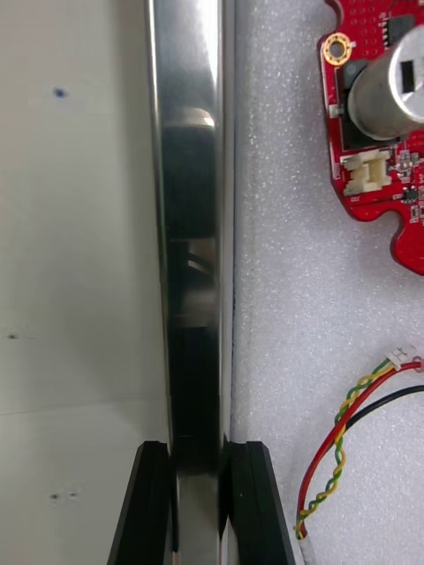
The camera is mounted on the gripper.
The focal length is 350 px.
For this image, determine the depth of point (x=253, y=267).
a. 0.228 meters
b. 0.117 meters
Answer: b.
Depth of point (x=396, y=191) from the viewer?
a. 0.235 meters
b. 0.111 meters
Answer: b.
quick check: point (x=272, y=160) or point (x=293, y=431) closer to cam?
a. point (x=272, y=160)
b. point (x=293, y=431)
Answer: a.
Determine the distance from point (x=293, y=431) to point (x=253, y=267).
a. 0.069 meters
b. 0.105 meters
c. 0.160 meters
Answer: a.
